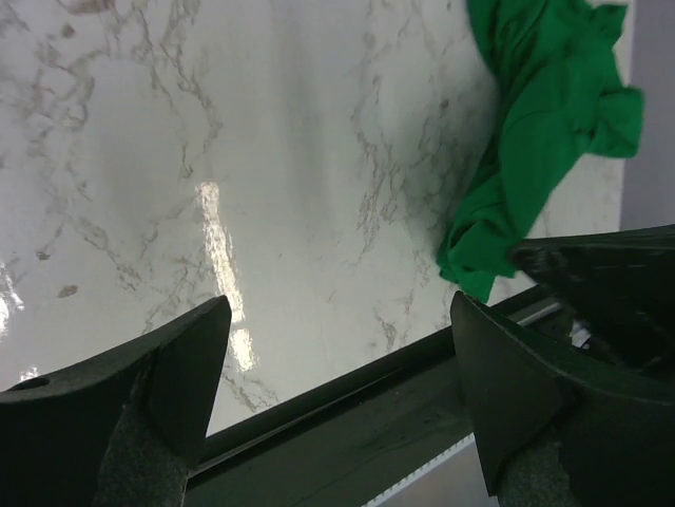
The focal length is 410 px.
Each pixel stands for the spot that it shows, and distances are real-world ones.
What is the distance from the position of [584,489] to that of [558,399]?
0.015 metres

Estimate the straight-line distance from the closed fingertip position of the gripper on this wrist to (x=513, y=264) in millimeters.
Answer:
130

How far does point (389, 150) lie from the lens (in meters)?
0.361

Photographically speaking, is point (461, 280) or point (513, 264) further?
point (461, 280)

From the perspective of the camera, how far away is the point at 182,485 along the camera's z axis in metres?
0.107

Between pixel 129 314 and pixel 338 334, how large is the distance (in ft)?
0.556

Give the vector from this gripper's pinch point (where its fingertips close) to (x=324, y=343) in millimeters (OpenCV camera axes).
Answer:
(-15, 58, 211)

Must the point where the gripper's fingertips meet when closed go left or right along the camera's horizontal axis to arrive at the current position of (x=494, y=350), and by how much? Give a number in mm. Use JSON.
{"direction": "right", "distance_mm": 41}

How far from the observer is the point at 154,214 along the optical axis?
0.882ft

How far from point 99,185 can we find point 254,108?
0.373 feet

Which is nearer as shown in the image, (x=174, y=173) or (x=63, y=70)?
(x=63, y=70)

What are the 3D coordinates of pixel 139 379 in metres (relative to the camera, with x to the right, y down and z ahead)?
(-0.042, 0.025, 0.084)

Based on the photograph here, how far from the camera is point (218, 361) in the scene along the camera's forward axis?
13.6 centimetres

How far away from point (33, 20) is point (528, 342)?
284 mm

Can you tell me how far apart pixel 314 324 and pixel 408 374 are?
0.133 m

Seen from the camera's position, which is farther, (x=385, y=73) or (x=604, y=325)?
(x=385, y=73)

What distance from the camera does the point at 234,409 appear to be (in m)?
0.325

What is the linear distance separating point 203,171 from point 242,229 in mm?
49

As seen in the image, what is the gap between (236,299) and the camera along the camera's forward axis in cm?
31.0

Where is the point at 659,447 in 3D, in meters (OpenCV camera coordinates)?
(0.041, 0.025, 0.053)

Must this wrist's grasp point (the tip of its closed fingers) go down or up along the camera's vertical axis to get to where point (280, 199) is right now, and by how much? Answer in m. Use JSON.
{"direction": "up", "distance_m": 0.061}

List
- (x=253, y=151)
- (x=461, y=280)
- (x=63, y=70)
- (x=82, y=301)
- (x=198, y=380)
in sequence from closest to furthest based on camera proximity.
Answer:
(x=198, y=380)
(x=63, y=70)
(x=82, y=301)
(x=253, y=151)
(x=461, y=280)

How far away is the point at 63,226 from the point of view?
24.3cm

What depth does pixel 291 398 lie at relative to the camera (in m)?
0.353

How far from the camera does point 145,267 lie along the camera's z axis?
272 millimetres

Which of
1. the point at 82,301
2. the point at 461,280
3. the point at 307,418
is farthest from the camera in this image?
the point at 461,280

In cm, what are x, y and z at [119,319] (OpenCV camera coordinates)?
(-14.6, 4.2, 26.9)
